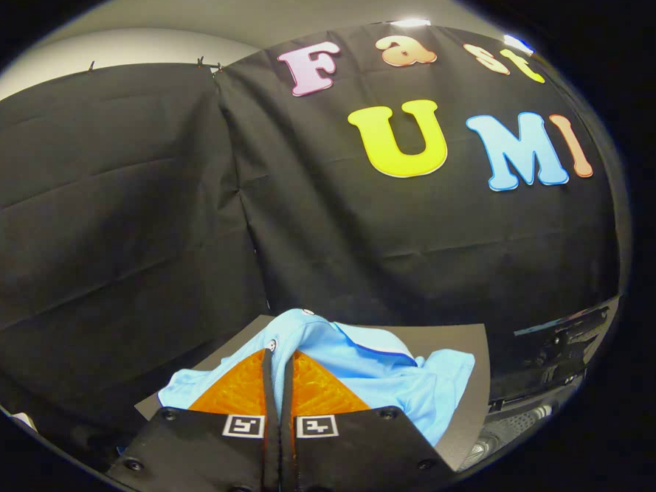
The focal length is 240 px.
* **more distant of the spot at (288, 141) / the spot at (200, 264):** spot at (288, 141)
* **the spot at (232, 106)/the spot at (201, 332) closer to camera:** spot at (201, 332)
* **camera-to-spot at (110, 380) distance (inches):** 13.8
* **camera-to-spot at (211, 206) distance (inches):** 27.8
